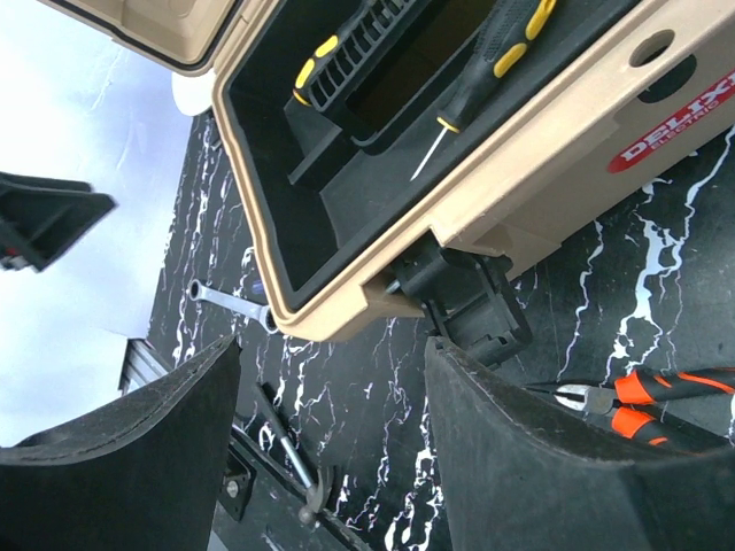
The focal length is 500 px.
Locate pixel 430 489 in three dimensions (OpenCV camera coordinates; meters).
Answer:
(0.052, 0.178, 0.415)

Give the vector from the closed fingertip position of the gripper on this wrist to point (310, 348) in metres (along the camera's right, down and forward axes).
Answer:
(-0.051, 0.059, 0.388)

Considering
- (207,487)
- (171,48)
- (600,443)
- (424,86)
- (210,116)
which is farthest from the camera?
(210,116)

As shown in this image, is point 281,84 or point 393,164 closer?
point 393,164

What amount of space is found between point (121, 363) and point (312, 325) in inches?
28.10

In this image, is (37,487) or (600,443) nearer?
(37,487)

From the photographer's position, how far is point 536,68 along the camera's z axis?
0.20 meters

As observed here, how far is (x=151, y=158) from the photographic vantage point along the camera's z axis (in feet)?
2.59

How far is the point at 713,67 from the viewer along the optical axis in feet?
0.75

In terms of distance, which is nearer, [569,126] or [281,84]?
[569,126]

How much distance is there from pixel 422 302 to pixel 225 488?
46.1 centimetres

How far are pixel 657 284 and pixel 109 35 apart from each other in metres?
0.41

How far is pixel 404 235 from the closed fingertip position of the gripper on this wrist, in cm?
10.2

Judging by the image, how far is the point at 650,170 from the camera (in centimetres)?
30.5

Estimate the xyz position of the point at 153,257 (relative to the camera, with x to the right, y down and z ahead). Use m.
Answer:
(-0.369, -0.031, 0.836)

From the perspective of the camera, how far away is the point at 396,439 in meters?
0.44

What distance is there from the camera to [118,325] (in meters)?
0.83

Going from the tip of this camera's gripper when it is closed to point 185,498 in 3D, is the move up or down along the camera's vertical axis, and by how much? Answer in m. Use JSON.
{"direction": "down", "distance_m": 0.022}

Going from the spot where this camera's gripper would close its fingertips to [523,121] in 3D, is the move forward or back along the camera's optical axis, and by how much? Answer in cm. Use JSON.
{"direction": "forward", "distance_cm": 5.3}

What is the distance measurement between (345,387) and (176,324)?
15.04 inches

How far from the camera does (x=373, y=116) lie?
0.30 meters

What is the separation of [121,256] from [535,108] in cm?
76.4

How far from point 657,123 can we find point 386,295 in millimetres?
159

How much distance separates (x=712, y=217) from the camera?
0.31m

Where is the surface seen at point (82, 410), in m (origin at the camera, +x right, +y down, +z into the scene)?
(-0.494, 0.233, 0.824)

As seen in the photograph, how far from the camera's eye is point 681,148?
0.973 ft

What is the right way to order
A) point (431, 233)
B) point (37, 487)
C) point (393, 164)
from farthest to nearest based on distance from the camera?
point (393, 164), point (431, 233), point (37, 487)
